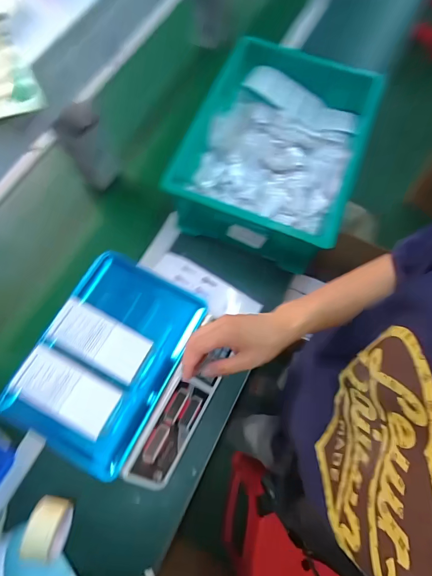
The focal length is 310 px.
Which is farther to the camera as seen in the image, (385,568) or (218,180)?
(218,180)

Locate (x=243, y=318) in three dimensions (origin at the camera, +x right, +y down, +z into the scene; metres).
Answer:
(0.035, 0.038, 0.382)

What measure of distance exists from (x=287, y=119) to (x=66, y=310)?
2.147 ft

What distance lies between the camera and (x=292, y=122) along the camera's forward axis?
2.417 feet

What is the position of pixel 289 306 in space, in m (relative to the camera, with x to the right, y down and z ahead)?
(0.096, 0.024, 0.403)

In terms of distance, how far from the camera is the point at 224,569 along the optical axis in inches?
39.70

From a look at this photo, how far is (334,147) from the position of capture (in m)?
0.73

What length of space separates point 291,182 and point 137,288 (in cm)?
41.5

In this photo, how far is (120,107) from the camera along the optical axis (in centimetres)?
81.7

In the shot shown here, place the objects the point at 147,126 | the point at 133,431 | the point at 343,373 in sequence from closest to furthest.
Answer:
the point at 343,373, the point at 133,431, the point at 147,126

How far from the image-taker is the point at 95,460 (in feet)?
1.63

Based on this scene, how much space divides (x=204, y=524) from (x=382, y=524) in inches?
45.08

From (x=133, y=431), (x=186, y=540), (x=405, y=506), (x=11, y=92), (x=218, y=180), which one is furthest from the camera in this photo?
(x=186, y=540)

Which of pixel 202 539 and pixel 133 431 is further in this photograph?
pixel 202 539

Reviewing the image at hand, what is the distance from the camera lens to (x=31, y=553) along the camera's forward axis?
50.3 centimetres

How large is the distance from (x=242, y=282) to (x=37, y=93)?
53.6cm

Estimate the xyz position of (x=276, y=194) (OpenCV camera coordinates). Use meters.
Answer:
(0.135, -0.209, 0.690)

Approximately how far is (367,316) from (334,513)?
22.8 centimetres

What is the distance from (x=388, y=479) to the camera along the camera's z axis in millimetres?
268

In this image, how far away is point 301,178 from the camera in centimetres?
69.3

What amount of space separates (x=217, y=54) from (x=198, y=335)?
3.076 feet

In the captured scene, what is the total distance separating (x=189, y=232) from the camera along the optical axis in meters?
0.74

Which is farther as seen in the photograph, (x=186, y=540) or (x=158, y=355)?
(x=186, y=540)
